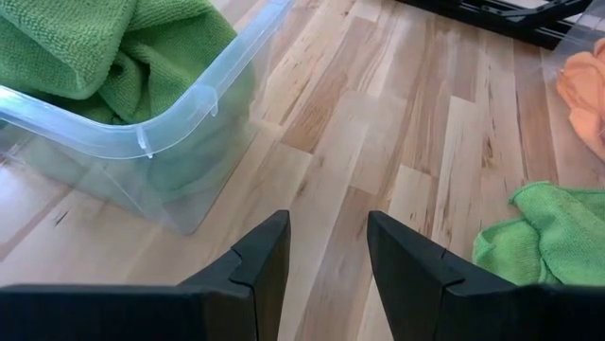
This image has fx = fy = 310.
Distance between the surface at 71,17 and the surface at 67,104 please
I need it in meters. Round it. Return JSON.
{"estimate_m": 0.06}
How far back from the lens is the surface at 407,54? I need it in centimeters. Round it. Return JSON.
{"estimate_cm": 44}
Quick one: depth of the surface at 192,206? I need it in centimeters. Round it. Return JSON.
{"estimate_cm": 26}
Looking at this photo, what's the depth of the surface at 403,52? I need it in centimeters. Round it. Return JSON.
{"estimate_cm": 44}
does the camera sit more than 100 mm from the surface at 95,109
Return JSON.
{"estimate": true}
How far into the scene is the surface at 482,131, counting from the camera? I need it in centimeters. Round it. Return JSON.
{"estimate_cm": 37}
